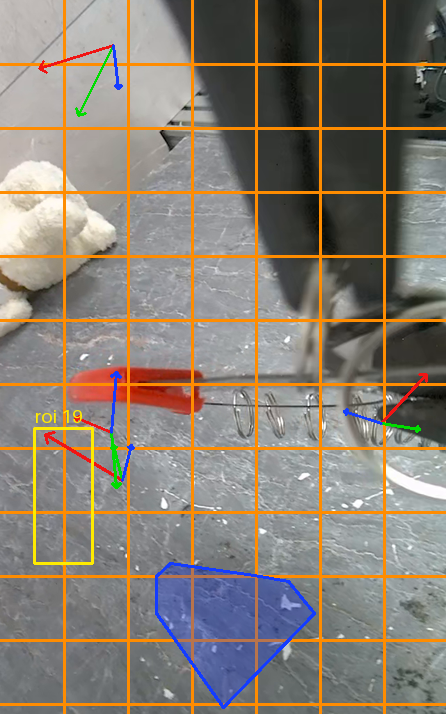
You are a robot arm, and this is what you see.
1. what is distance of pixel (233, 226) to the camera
About 51.3cm
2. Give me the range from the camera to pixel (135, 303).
About 51.5cm
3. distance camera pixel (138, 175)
About 72.6cm
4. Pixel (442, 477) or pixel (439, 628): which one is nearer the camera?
Pixel (439, 628)
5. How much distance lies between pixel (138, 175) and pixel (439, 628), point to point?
About 67.2cm
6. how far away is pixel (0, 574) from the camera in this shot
About 38.0cm
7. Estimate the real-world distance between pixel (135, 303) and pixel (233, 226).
About 12.7cm
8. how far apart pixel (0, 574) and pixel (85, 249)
About 38.7cm
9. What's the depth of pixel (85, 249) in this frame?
About 58.4cm
